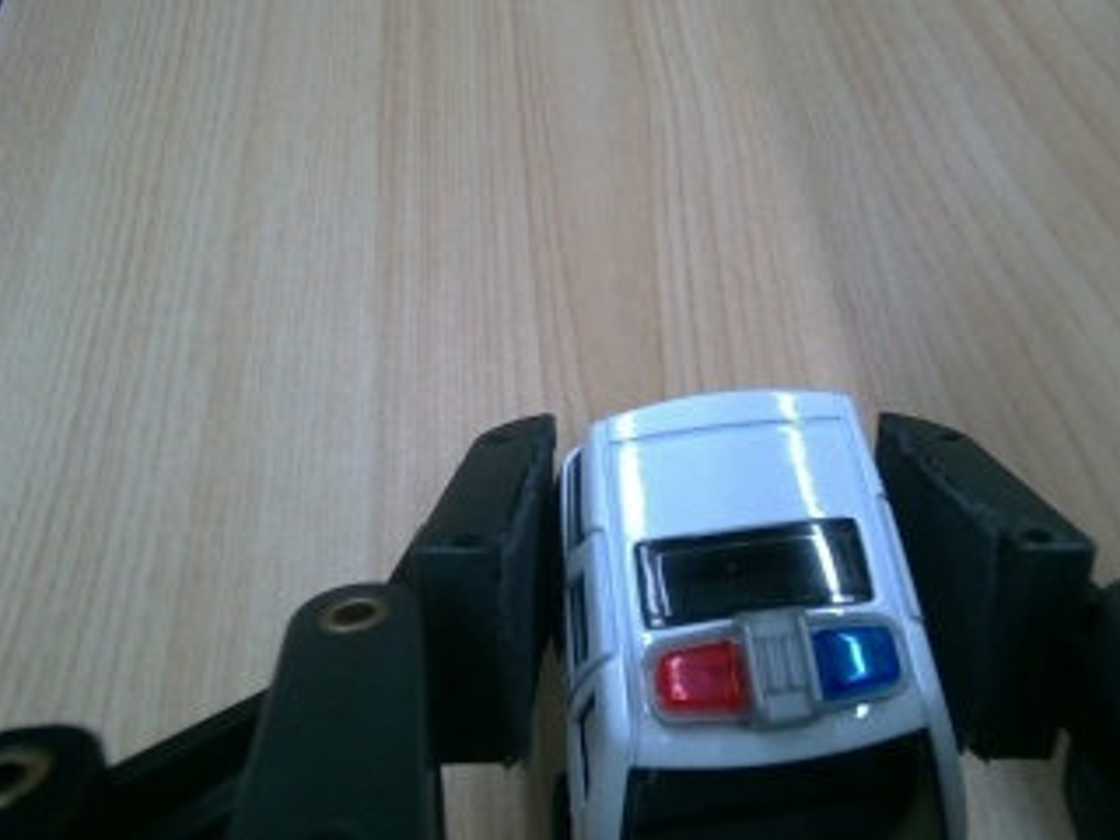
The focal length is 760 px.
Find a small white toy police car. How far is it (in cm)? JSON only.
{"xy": [761, 722], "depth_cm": 6.5}
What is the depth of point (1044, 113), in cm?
14.9
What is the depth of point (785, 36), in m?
0.159
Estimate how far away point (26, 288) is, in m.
0.131
